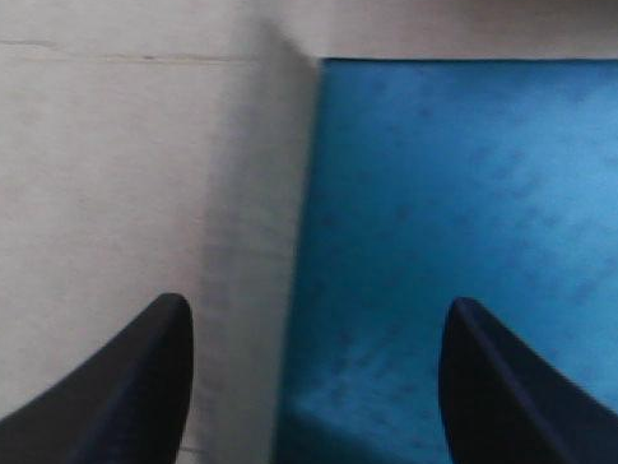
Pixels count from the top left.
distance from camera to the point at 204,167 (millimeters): 167
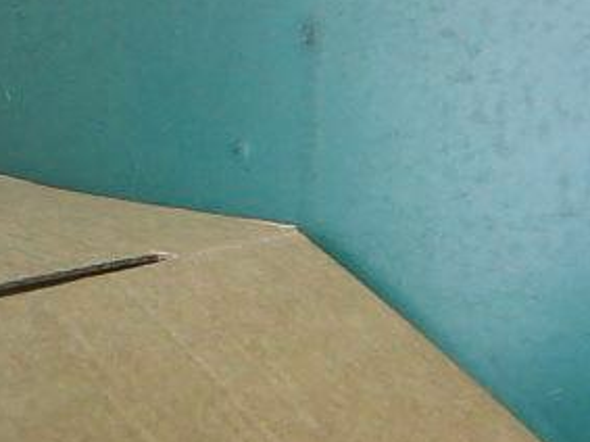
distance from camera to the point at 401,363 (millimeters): 244
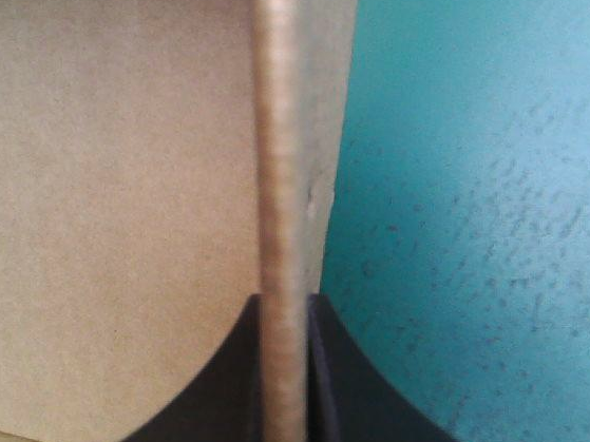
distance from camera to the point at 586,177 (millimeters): 237
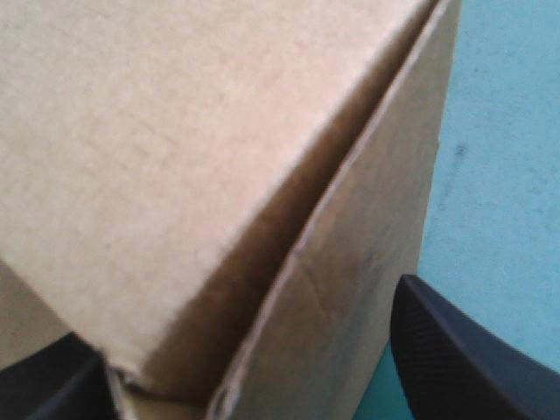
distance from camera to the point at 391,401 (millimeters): 216
